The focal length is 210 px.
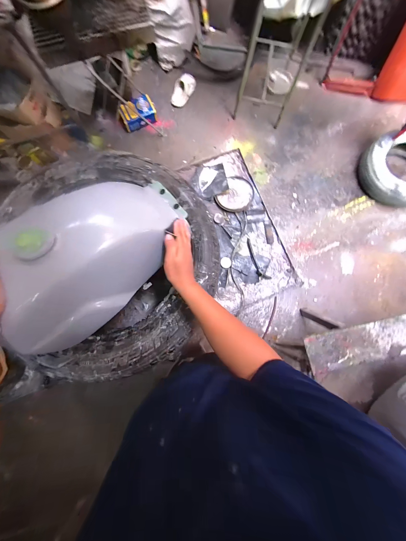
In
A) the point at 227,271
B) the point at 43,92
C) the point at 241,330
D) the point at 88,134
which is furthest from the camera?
the point at 88,134

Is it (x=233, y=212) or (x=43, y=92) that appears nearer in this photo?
(x=233, y=212)

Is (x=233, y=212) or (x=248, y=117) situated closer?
(x=233, y=212)

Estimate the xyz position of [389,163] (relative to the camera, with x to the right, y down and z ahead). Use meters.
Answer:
(1.413, -0.809, 1.582)

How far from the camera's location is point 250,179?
0.85m

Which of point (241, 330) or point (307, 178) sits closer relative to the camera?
point (241, 330)

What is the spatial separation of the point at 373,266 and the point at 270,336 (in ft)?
3.08

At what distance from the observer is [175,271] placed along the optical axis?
1.506 ft

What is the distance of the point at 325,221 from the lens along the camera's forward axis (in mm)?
1612

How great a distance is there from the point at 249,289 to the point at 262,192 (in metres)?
1.16

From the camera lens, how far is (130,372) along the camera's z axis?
1.767 feet

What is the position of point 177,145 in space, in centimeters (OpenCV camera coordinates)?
(-19.8, -97.0, 162.1)

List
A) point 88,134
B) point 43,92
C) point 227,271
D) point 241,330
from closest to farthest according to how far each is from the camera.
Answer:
point 241,330
point 227,271
point 43,92
point 88,134

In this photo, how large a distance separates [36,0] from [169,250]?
1.27 metres

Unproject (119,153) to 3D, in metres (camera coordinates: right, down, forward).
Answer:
(-0.259, -0.365, 0.650)

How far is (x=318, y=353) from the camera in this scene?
0.97 metres

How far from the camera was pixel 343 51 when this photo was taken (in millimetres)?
1696

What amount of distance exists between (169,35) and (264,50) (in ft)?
2.40

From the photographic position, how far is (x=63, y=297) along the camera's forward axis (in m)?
0.43

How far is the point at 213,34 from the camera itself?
1739 mm

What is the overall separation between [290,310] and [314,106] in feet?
5.78

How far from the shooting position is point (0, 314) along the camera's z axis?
357 millimetres

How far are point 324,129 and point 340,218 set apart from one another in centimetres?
78.6
